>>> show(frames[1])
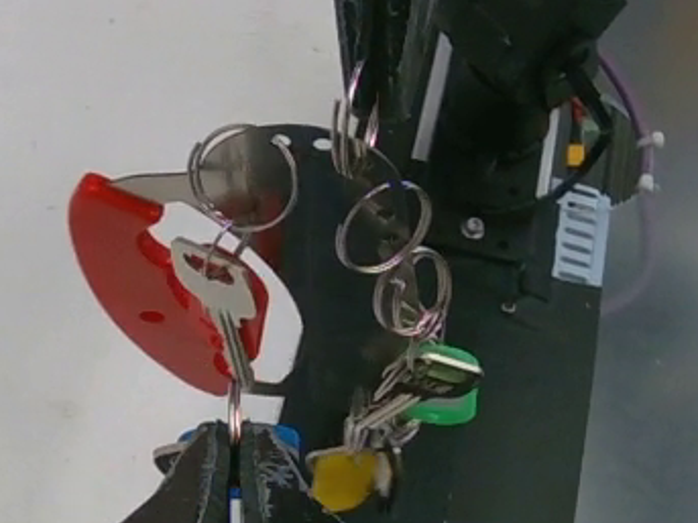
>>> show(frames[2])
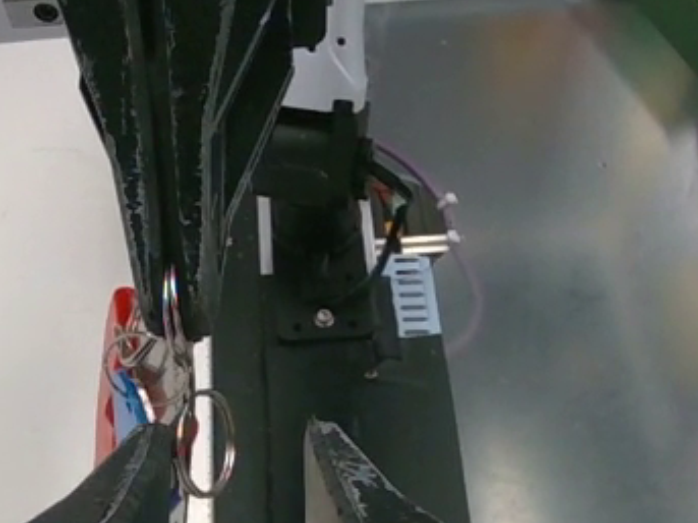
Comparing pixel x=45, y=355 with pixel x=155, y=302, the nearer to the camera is pixel x=155, y=302.
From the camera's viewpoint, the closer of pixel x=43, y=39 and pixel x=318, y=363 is pixel x=318, y=363.
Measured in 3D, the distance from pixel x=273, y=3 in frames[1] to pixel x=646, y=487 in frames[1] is 40cm.
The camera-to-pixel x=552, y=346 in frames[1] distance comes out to 52cm.
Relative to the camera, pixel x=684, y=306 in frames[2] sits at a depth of 66cm.
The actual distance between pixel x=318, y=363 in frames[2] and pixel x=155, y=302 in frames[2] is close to 46cm.
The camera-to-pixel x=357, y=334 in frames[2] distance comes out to 63cm.
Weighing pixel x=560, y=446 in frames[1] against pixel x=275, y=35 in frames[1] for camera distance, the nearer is pixel x=560, y=446 in frames[1].
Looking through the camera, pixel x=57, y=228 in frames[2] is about 69cm away.
